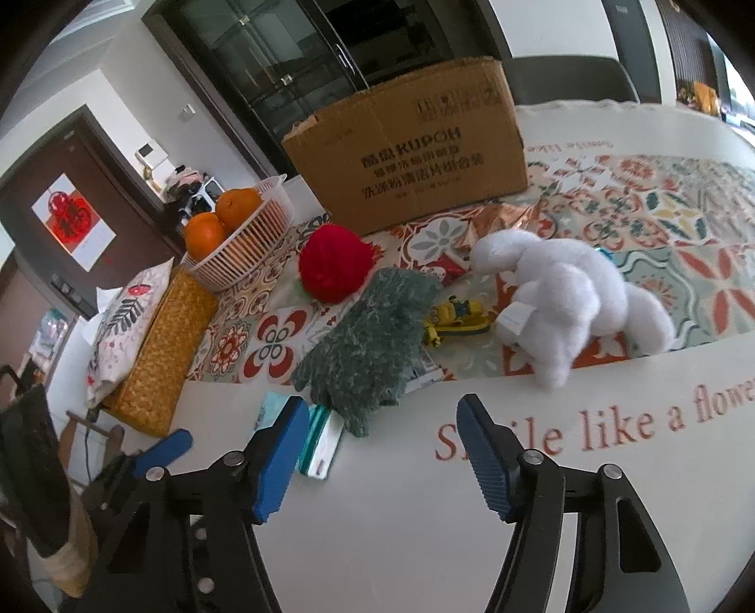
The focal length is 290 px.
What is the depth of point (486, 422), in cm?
9.2
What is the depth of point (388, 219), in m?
0.321
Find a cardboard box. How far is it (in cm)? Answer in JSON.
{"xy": [428, 141], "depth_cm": 23.9}
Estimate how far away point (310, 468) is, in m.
0.177
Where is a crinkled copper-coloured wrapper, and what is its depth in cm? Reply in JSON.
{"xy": [494, 218], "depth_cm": 22.1}
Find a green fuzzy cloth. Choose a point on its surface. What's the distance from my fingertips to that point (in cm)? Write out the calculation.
Where the fingertips would meet: pixel (384, 404), depth ≈ 12.9 cm
Green fuzzy cloth: pixel (357, 371), depth ≈ 18.8 cm
Forward = object depth − fingertip depth = 18.8 − 12.9 = 5.9 cm
Right of the fingertips ≈ -1.7 cm
Down from the fingertips ≈ -0.6 cm
Straight-line distance = √(forward² + right² + down²) = √(5.9² + (-1.7)² + (-0.6)²) = 6.2 cm
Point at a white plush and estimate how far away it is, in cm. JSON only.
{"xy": [580, 299], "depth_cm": 12.2}
